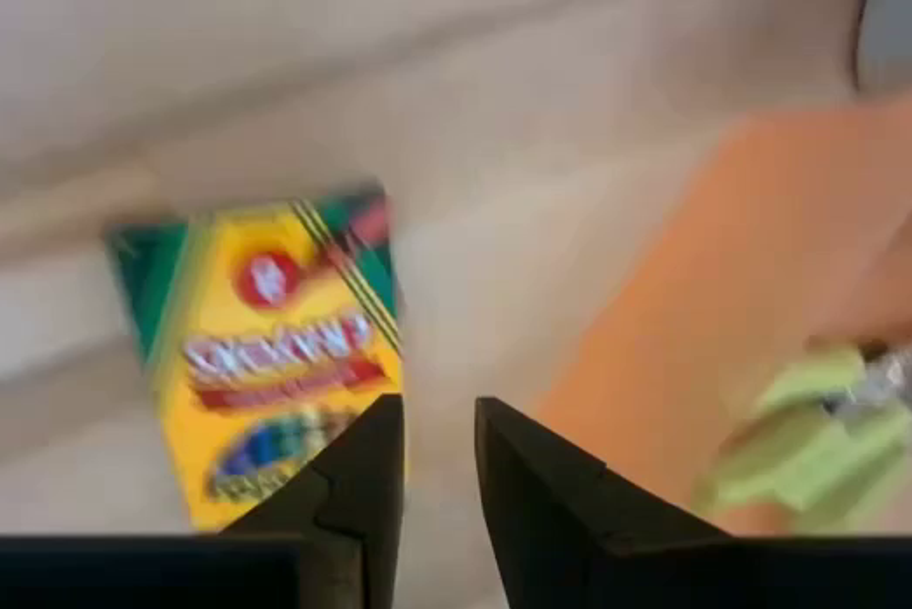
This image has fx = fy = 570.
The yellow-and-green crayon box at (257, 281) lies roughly 68 mm from the fingertips.
